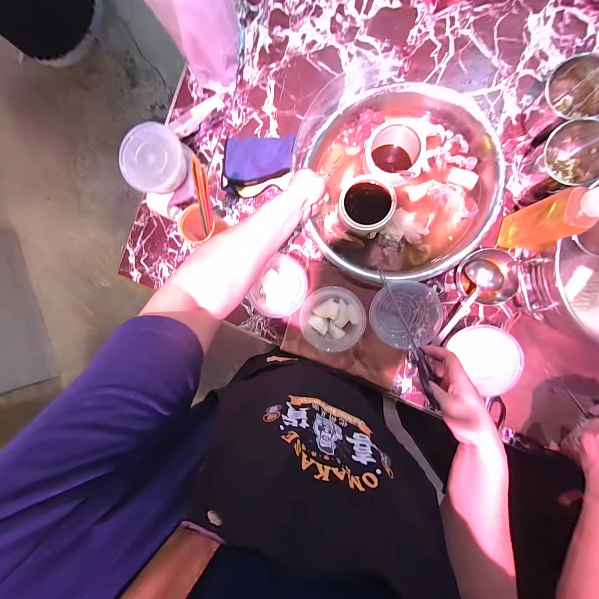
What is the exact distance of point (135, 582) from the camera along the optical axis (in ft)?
0.451

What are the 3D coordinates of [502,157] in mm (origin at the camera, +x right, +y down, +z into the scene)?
(432, -301, 542)

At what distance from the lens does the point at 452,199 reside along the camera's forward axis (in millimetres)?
595

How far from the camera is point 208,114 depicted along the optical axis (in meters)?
0.608

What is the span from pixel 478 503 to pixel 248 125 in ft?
2.759

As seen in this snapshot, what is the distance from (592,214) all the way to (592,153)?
254 millimetres

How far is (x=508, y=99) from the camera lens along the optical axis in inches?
21.85

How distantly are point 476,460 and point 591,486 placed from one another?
0.180 metres

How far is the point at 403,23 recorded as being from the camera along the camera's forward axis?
575 mm

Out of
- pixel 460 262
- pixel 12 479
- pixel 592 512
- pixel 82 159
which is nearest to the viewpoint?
pixel 12 479

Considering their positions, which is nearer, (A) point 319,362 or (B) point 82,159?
(A) point 319,362

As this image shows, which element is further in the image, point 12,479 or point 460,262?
point 460,262

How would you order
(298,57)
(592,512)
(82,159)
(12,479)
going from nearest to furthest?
(12,479) → (592,512) → (298,57) → (82,159)

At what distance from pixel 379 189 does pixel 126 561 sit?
2.136 ft

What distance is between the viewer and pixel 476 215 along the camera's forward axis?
0.583m

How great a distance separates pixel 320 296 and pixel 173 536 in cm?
48.7

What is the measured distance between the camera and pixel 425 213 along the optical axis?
607 mm

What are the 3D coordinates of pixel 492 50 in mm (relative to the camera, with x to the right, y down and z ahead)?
(423, -544, 558)

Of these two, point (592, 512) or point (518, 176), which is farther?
point (518, 176)

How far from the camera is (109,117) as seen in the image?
5.139ft

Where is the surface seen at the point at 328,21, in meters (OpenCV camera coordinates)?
(0.069, -0.656, 0.602)

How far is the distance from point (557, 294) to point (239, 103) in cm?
80.6

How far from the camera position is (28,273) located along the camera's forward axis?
1.655m
